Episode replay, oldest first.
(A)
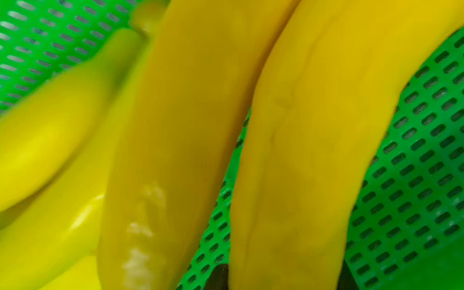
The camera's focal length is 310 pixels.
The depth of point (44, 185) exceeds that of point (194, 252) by 0.070 metres.
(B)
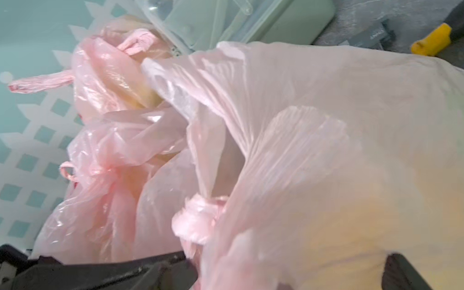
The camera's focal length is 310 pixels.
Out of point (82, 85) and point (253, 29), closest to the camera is point (253, 29).
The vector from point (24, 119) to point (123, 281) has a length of 0.645 metres.
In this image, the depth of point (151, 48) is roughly 0.417 metres.
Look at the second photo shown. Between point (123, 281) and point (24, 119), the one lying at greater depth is point (24, 119).
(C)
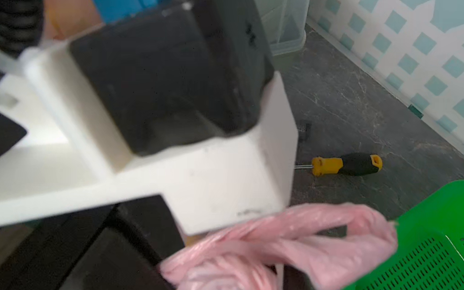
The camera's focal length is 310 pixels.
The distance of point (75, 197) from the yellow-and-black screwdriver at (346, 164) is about 0.429 metres.
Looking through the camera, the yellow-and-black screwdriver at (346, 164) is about 0.449 metres away.
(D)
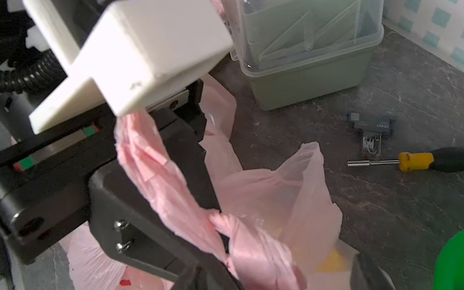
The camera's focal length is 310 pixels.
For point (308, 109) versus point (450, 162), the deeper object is point (308, 109).
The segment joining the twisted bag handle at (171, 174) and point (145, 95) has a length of 0.040 metres.
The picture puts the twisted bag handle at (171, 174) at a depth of 0.119 metres.
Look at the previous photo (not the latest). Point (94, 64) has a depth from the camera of 0.062 metres.
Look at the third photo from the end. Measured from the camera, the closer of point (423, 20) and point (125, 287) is point (125, 287).
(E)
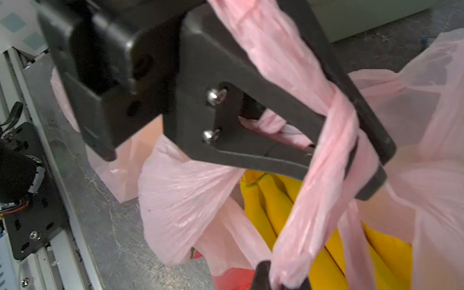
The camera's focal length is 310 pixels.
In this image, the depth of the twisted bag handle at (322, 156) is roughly 0.095 metres.
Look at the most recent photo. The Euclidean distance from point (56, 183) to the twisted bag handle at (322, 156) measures 0.482 metres.
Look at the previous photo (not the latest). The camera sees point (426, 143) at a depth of 0.440 metres.
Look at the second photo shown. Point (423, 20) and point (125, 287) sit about 0.405 metres from each other.
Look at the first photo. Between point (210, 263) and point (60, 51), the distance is 0.157 metres.
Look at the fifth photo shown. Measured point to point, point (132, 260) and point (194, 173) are 0.278 metres apart.
